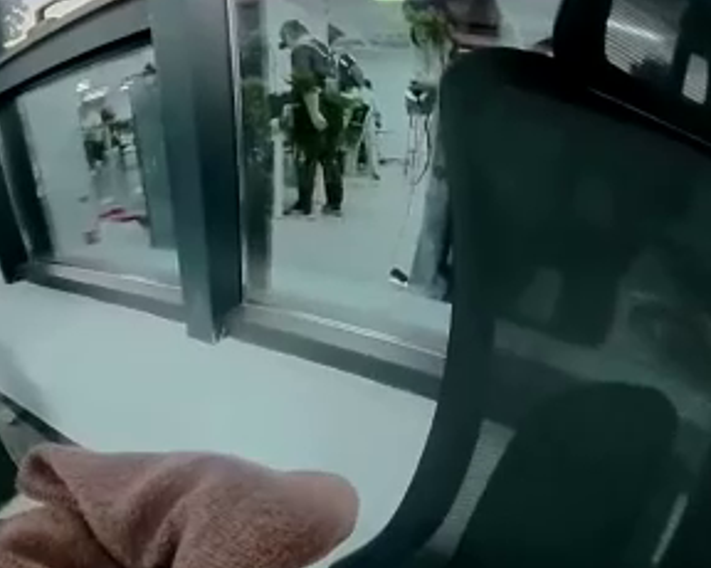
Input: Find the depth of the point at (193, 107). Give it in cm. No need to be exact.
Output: 59
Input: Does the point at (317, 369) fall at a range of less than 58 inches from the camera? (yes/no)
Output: Yes.
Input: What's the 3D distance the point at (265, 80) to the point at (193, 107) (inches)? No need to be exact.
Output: 5
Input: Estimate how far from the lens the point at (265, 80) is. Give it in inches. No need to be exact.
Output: 26
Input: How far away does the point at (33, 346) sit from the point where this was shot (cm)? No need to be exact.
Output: 68
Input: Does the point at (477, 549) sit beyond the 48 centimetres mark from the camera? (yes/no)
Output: No.
